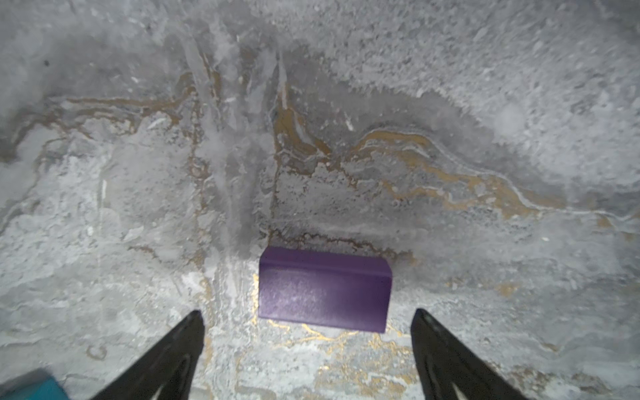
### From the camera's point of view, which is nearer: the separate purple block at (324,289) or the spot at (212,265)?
the separate purple block at (324,289)

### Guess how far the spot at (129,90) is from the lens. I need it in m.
approximately 0.111 m

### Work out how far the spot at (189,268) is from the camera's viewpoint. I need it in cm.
approximately 12.6 cm

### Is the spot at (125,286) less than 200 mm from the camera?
yes

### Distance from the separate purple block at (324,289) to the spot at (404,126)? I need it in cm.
approximately 7.9 cm

